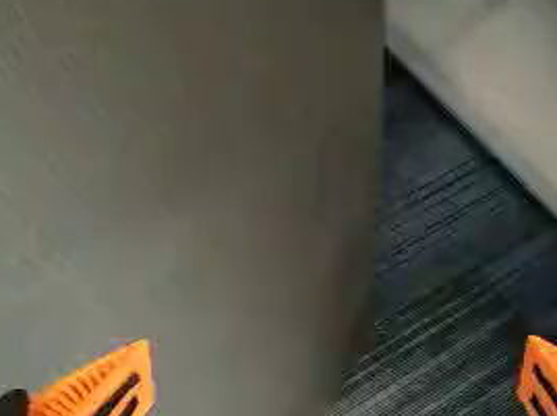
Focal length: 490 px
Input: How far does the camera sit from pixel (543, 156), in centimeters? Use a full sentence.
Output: Relative to the camera, pixel (543, 156) sits at a depth of 100.6 centimeters.
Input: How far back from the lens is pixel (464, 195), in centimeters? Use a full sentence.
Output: From where the picture was taken, pixel (464, 195) is about 109.5 centimeters away.
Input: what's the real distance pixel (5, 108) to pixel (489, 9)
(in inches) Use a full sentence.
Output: The 3D distance between pixel (5, 108) and pixel (489, 9) comes to 42.9 inches.
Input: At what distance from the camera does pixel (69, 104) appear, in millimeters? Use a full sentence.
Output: Pixel (69, 104) has a depth from the camera of 193 millimeters.
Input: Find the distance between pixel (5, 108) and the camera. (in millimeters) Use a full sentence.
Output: Pixel (5, 108) has a depth from the camera of 173 millimeters.
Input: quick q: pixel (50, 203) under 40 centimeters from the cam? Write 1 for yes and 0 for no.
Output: 1
